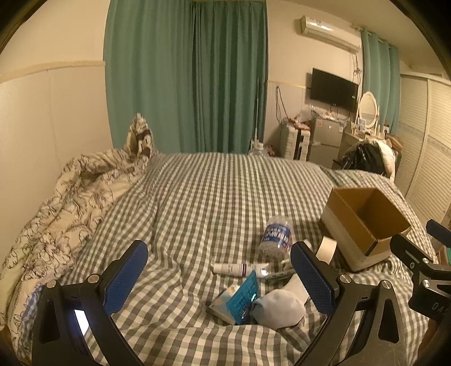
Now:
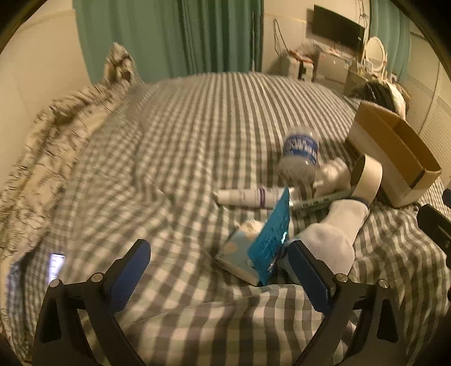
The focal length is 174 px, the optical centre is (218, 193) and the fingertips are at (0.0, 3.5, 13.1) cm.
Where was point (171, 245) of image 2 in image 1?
[182, 296]
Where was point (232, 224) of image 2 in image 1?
[222, 287]
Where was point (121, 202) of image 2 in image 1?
[147, 264]
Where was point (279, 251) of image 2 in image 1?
[250, 305]
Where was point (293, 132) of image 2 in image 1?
[271, 222]
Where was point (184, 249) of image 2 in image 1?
[190, 299]
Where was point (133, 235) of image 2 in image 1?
[161, 288]
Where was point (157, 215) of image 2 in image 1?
[173, 277]
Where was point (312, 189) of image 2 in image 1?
[282, 264]
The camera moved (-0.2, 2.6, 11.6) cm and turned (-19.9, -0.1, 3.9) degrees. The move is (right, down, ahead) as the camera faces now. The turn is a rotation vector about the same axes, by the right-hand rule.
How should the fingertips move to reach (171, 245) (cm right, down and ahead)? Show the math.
Same point in image 1: (182, 296)
Lens distortion: too large to triangulate
Estimated depth ≈ 16.2 cm
Right of the camera ≈ -4.6 cm
Down from the camera ≈ 5.1 cm
Offset = (right, down, depth) − fingertips = (-4.6, 5.1, 16.2) − (0.0, 3.5, 13.1) = (-4.6, 1.6, 3.1) cm
Between the fingers? no
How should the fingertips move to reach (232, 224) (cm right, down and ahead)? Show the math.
Same point in image 1: (222, 287)
Lens distortion: too large to triangulate
Estimated depth ≈ 22.7 cm
Right of the camera ≈ 1.8 cm
Down from the camera ≈ 4.2 cm
Offset = (right, down, depth) − fingertips = (1.8, 4.2, 22.7) − (0.0, 3.5, 13.1) = (1.8, 0.7, 9.6) cm
Between the fingers? no
